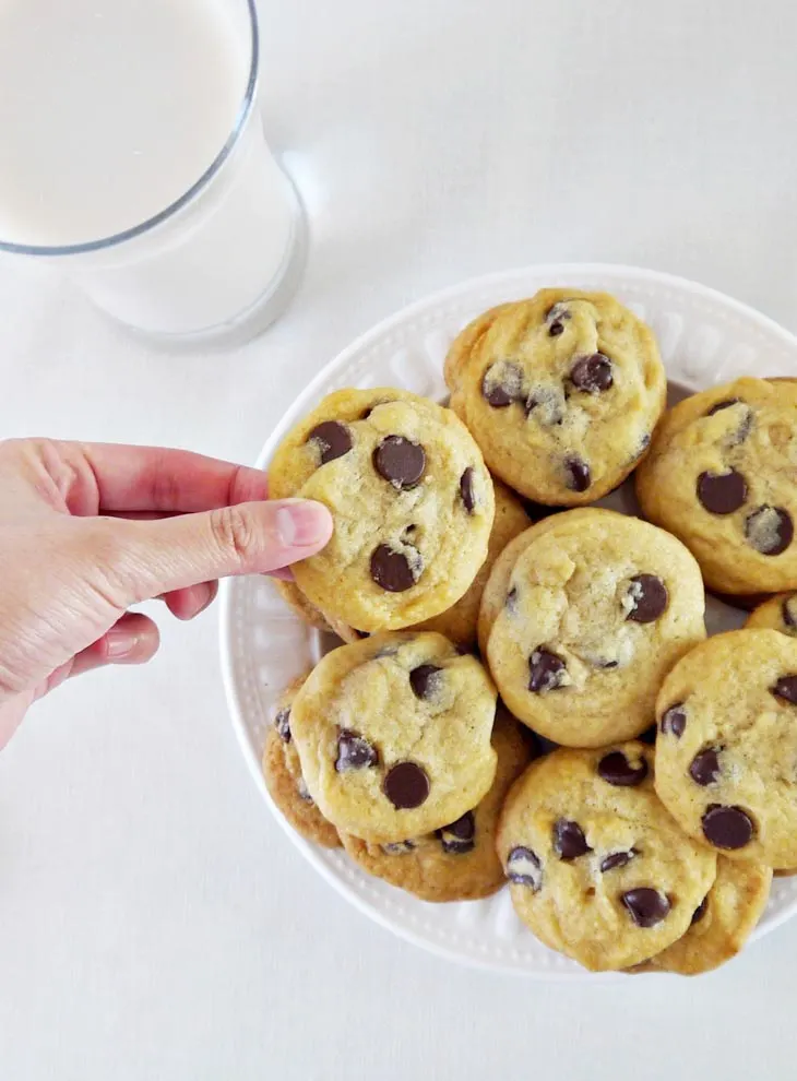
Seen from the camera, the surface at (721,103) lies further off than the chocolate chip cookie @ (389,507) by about 12.4 centimeters.
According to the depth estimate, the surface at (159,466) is 47.1 centimeters from the camera.
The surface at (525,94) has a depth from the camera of 52.2 centimeters.
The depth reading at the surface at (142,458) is 46.9 centimeters.
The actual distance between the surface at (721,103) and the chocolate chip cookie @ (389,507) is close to 22.4 centimeters.
